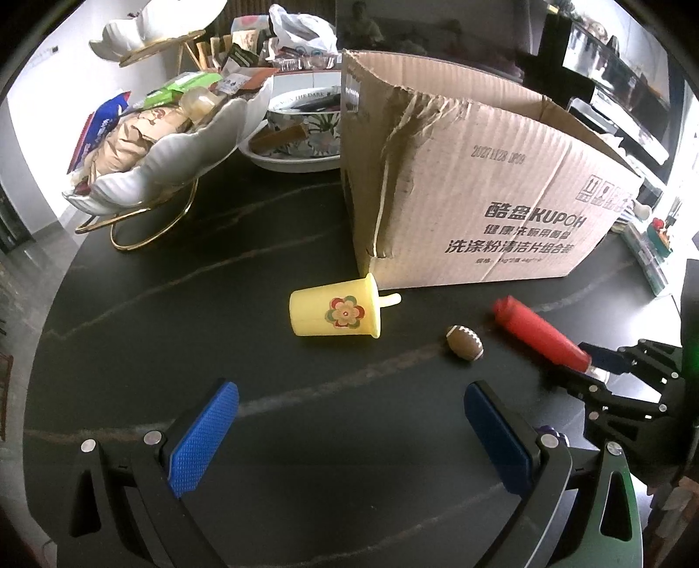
Compute the depth of pixel (558, 368) in camera coordinates. In m, please. 0.167m.
Estimate how far from the lens pixel (255, 398) is. In m, please. 0.166m.
What distance separates pixel (321, 106) from pixel (269, 398) in m? 0.350m.
How much is the distance from pixel (558, 368) to pixel (182, 200) in m? 0.438m.
How far does pixel (269, 398) lie from the point of view of this shot in m? 0.167m.
What is the distance between the camera and pixel (182, 200) in m? 0.276m.
